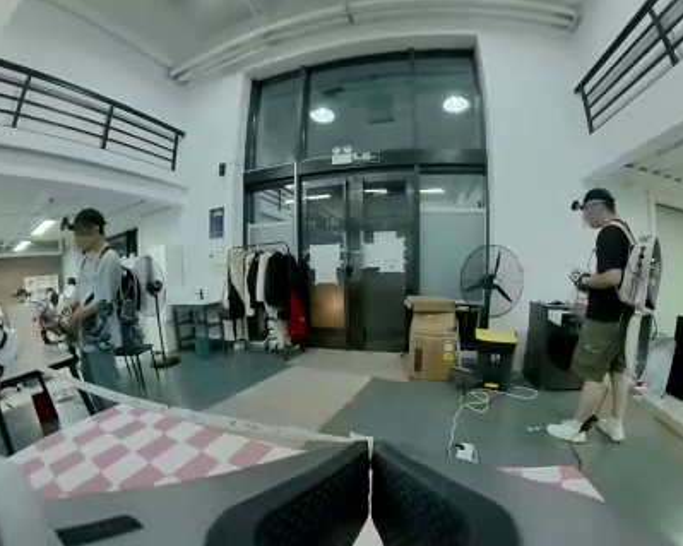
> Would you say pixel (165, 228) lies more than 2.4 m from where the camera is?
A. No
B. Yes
B
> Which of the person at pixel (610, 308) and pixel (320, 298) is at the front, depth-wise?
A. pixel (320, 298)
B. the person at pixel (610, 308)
B
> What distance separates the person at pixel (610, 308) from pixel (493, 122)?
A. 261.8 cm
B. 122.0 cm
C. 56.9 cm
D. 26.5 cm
A
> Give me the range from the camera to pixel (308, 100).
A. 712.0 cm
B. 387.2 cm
B
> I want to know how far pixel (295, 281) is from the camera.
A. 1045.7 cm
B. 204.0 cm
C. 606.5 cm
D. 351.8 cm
D
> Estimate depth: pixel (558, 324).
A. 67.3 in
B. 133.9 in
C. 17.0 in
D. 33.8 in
A
